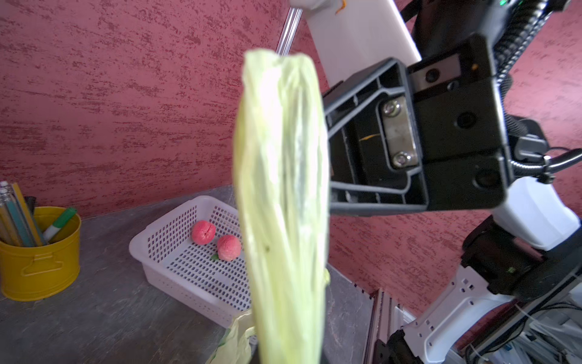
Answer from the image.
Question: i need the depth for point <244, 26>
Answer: 62.0 centimeters

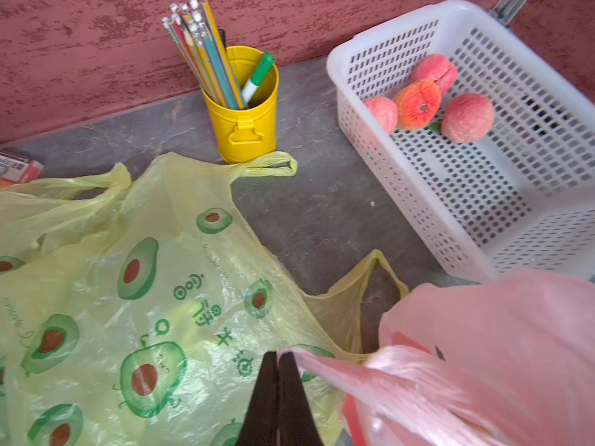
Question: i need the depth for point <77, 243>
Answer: 25.8 centimeters

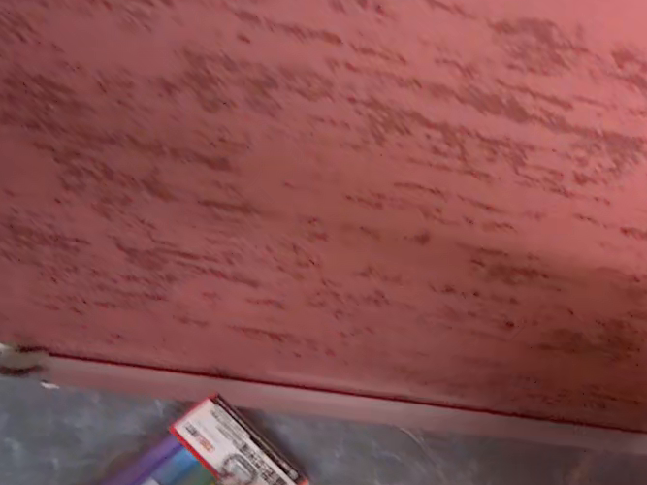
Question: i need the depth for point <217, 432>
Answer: 48.5 centimeters

